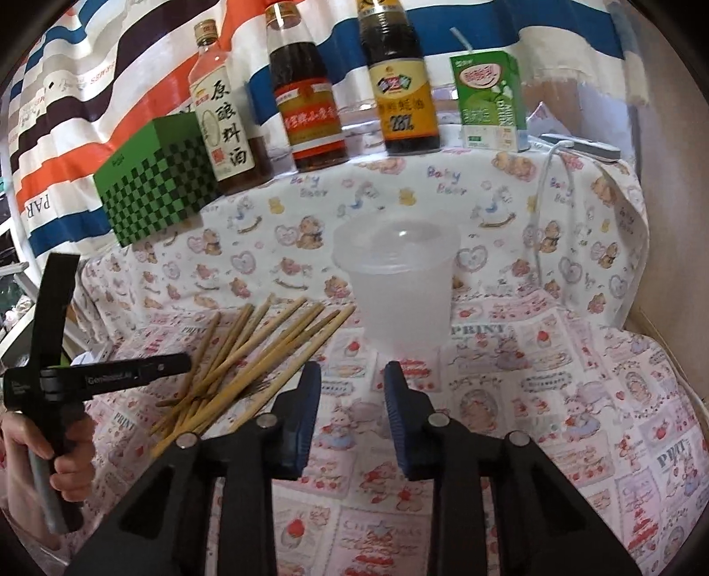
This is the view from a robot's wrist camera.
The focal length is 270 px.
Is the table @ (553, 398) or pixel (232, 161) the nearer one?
the table @ (553, 398)
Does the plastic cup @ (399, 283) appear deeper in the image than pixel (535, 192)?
no
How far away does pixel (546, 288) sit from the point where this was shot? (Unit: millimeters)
260 millimeters
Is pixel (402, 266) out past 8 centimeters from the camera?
yes
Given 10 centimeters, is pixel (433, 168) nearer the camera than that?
no
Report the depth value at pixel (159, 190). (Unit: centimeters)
23.6 centimeters
